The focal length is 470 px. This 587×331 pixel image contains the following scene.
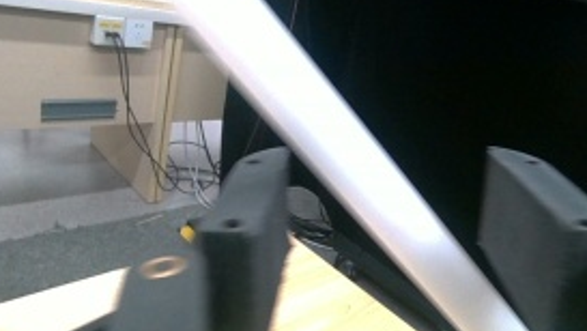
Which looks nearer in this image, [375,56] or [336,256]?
[375,56]

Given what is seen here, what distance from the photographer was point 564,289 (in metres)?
0.07

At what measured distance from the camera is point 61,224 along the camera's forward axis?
156.2 cm

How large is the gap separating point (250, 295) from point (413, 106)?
1.30 m

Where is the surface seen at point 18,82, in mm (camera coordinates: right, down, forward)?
(-744, -227, 1344)

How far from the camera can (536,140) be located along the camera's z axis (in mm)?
1061

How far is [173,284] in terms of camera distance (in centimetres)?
6.6

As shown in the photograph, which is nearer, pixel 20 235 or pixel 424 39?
pixel 424 39

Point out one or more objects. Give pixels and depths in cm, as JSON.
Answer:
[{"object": "rod", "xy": [336, 145], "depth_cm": 7.9}]

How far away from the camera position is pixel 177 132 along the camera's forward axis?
1889 mm

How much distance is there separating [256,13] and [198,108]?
5.592ft

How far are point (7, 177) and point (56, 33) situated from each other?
0.66 metres

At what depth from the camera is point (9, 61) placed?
1309 millimetres

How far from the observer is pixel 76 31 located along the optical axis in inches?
54.01

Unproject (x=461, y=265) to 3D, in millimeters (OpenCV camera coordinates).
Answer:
(34, 20, 91)

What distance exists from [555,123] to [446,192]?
350mm

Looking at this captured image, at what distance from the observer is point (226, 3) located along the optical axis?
0.231 ft

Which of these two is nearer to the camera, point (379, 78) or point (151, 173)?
point (379, 78)
